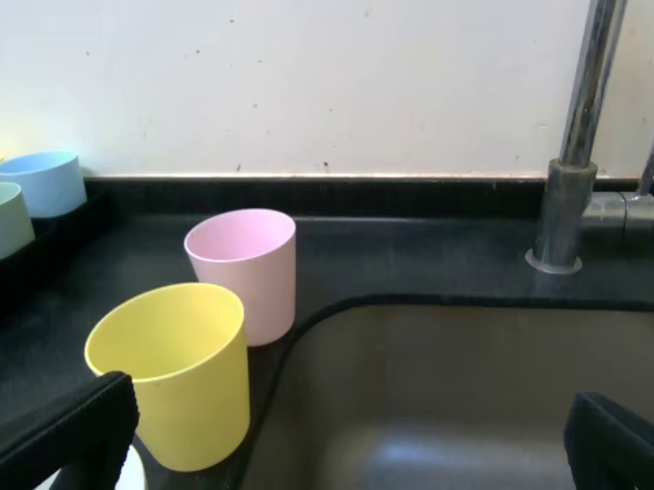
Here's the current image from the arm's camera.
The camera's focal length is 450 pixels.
pixel column 161, row 426 distance from viewpoint ... 22 centimeters
farther target (pixel column 541, row 41, pixel column 138, row 123) ... pixel column 138, row 123
pixel column 168, row 238 depth estimate ... 49 centimeters
